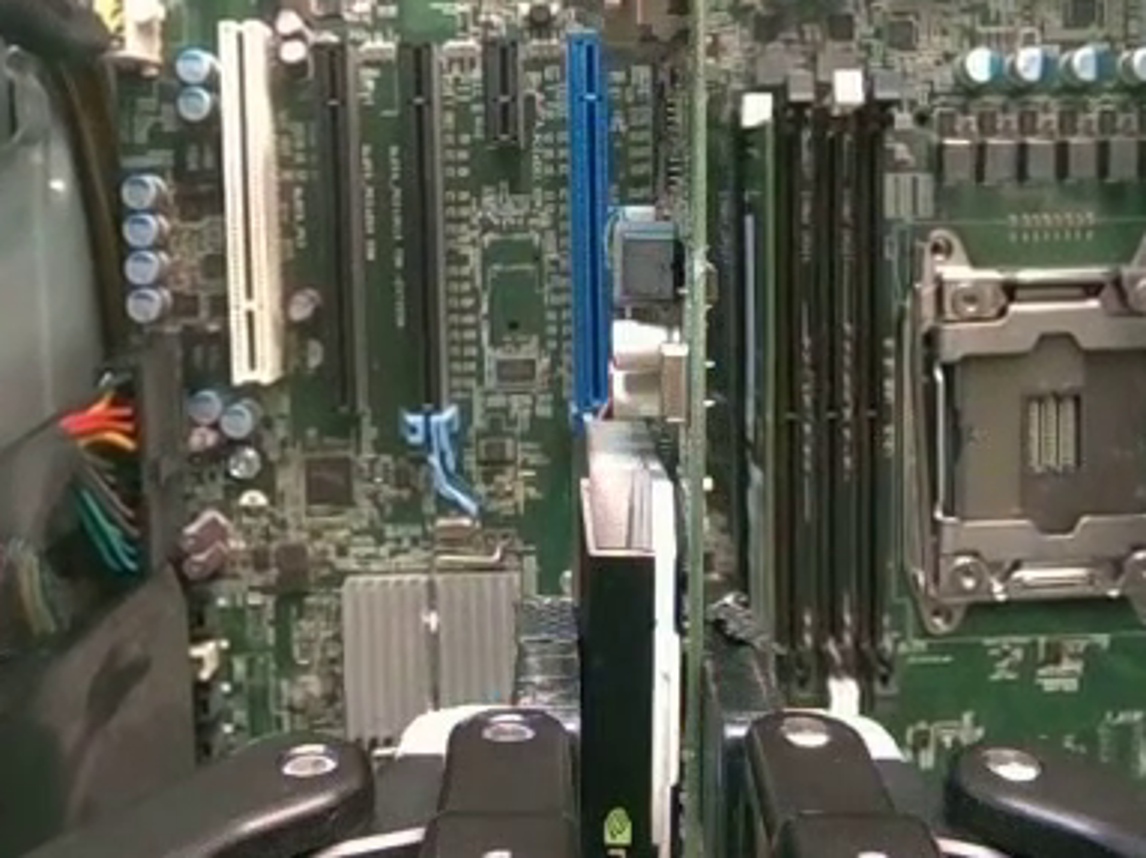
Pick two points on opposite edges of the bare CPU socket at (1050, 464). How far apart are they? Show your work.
Physical span: about 8.3 cm
Edge pixels: (1050, 270), (1050, 599)
Apparent span = 599 - 270 = 329 px
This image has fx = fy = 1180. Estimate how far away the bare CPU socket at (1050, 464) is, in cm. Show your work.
Distance from the camera = focal length * physical span / apparent span = 1180 * 8.3 / 329 = 29.8 cm
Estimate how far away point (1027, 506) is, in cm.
29.6
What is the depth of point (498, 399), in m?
0.294
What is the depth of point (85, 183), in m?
0.284
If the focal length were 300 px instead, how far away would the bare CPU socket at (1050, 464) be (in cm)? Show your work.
Distance from the camera = focal length * physical span / apparent span = 300 * 8.3 / 329 = 7.6 cm
